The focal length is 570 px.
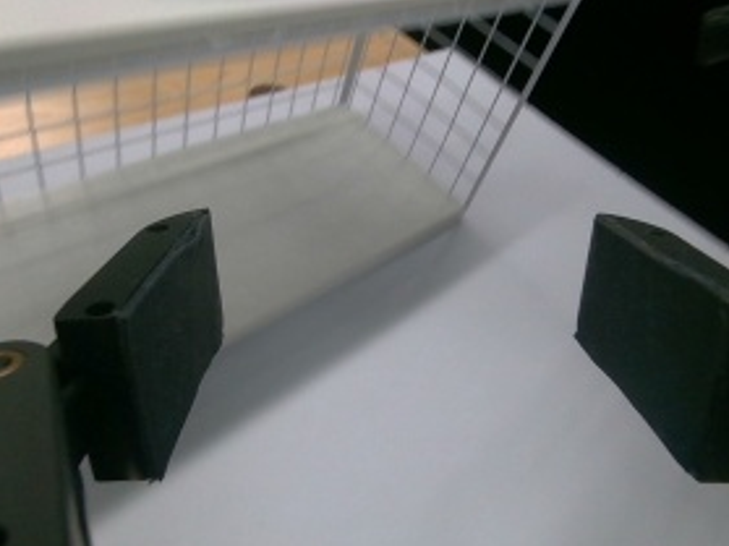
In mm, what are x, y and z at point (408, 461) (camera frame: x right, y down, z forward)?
(24, 103, 310)

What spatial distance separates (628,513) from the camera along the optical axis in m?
0.33

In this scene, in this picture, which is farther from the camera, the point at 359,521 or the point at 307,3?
the point at 359,521

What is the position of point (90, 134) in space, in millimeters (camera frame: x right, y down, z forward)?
(-215, -109, 438)

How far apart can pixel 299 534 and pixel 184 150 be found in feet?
0.90

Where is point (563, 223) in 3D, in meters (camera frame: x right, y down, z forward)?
(0.174, -0.044, 0.496)

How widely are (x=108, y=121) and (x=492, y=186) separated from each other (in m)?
0.33

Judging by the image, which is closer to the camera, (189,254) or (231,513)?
(189,254)

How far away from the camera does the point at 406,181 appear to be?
452 millimetres

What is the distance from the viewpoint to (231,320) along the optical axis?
1.056 ft

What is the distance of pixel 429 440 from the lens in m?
0.32

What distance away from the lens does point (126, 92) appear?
0.47 m

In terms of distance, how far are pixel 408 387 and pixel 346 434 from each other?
0.171 feet

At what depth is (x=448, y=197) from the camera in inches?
17.80

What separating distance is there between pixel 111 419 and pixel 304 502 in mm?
227

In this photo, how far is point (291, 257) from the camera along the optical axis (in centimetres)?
36.6

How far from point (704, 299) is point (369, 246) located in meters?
0.32

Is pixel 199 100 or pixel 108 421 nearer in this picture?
pixel 108 421

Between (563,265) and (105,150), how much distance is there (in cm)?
35.6

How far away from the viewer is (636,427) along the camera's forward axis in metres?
0.37

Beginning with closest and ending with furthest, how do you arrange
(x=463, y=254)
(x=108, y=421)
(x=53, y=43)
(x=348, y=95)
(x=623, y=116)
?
1. (x=108, y=421)
2. (x=53, y=43)
3. (x=463, y=254)
4. (x=348, y=95)
5. (x=623, y=116)

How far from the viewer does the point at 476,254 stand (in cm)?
43.8

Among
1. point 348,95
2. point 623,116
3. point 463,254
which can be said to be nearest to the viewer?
point 463,254
